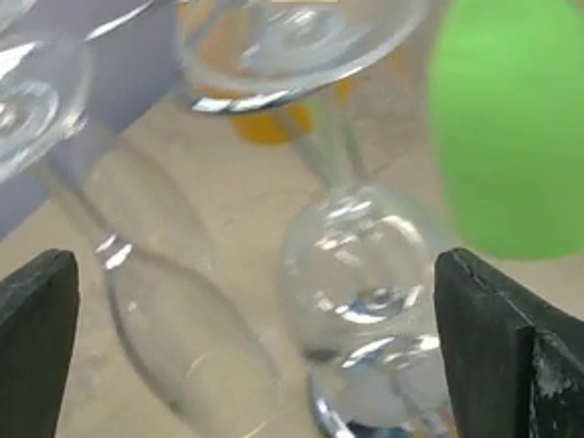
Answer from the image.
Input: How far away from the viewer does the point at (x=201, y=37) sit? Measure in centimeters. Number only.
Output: 22.3
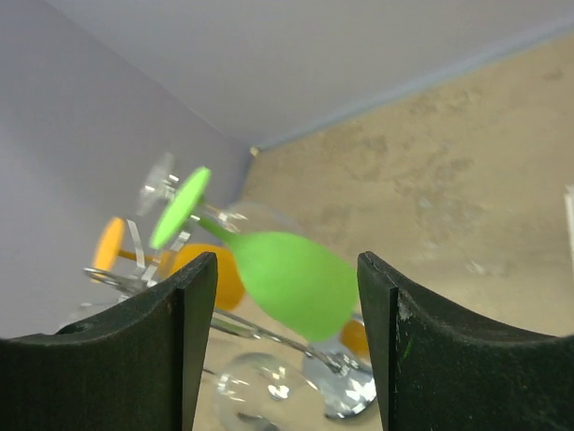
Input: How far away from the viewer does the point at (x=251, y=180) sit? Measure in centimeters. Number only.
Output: 98.3
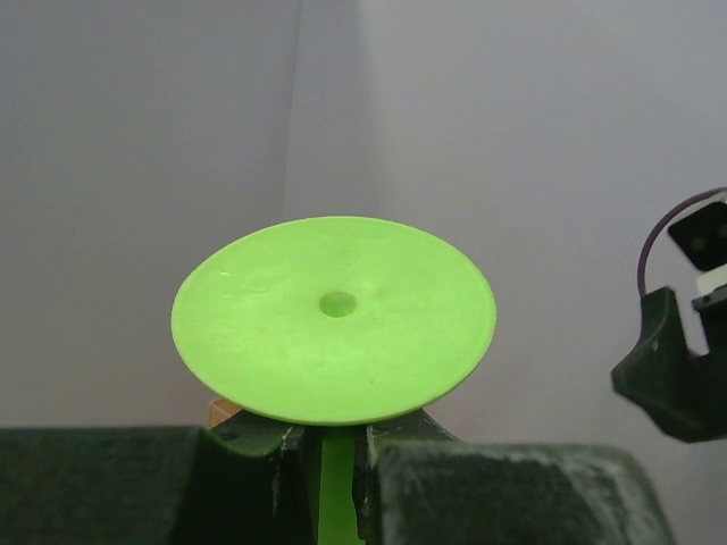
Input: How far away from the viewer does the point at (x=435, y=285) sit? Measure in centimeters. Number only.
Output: 10.6
